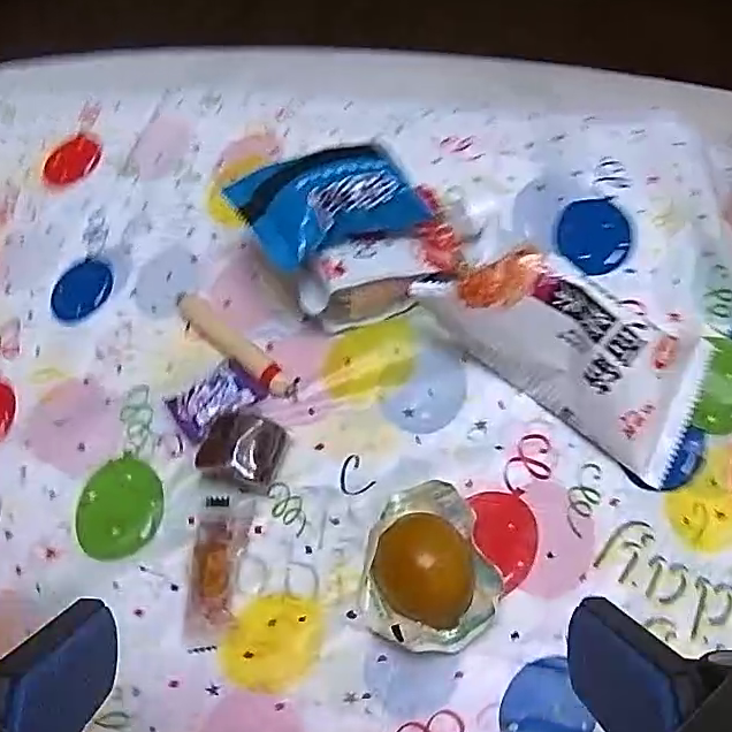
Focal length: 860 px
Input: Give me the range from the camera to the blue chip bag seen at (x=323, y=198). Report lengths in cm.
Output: Roughly 37.9 centimeters from the viewpoint.
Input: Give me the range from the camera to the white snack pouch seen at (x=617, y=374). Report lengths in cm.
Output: Roughly 34.7 centimeters from the viewpoint.
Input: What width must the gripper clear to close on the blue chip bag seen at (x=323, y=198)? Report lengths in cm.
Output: Maybe 4.3 centimeters.
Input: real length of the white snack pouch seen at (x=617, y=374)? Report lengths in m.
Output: 0.111 meters.
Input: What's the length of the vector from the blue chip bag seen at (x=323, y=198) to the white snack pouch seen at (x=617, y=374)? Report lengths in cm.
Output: I'd say 15.0 centimeters.
